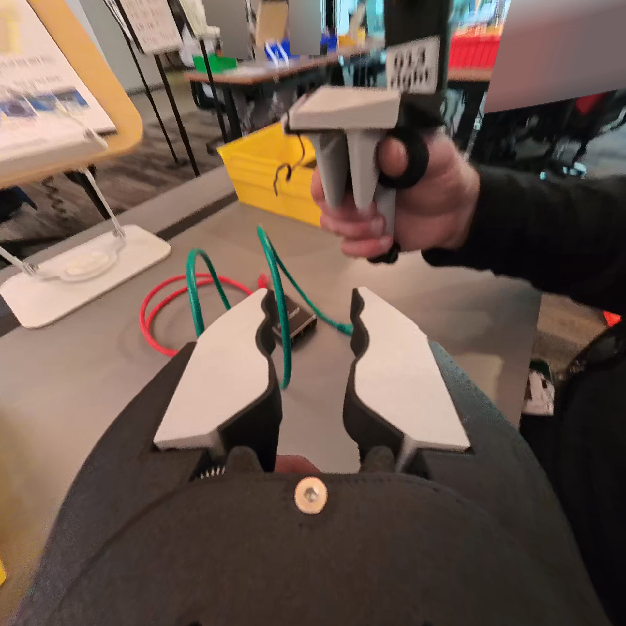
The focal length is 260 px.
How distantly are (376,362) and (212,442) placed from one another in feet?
0.166

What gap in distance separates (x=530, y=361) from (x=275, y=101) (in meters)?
3.595

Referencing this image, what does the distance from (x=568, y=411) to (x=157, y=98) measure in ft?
20.973

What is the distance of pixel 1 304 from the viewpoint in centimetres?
39.4

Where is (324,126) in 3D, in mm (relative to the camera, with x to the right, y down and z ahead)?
(6, -87, 123)

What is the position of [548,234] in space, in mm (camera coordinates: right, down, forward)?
(225, -75, 251)

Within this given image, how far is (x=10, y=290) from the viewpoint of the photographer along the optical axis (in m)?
0.409

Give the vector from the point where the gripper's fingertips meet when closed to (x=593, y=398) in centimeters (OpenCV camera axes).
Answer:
(23.6, 8.3, 7.9)

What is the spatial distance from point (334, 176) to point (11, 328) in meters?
0.480

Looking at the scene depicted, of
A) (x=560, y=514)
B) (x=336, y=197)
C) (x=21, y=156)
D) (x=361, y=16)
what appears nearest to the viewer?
(x=560, y=514)

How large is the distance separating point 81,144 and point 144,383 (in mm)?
303

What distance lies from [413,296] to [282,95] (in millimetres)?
3505

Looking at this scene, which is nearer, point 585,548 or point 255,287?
point 585,548

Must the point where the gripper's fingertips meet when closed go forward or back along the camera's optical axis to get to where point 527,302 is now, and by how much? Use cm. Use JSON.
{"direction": "forward", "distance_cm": 20.0}

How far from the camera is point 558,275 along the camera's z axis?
27.7 cm

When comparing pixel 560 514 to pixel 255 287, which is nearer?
pixel 560 514

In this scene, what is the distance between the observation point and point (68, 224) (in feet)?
6.692

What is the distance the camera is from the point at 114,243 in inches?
18.77

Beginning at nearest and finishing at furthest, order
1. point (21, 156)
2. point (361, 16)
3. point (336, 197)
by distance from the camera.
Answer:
point (336, 197), point (21, 156), point (361, 16)

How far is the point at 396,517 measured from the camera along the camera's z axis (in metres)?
0.046

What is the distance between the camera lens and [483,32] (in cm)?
122.0

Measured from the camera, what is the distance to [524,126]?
2.370 metres

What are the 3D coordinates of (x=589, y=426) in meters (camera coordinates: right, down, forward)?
(0.224, 0.092, 0.212)

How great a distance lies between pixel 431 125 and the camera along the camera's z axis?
162mm

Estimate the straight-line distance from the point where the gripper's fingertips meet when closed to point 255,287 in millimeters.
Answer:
265

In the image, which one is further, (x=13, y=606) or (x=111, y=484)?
(x=13, y=606)

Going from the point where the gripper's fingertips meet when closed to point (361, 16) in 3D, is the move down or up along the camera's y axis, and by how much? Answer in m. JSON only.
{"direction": "up", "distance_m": 3.011}
